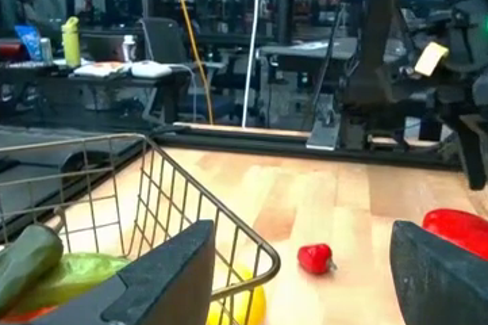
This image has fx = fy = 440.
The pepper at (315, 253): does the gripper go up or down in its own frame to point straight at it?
down

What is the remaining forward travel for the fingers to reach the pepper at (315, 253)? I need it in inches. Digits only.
10.8

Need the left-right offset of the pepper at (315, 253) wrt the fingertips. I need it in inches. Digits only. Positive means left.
-1.4

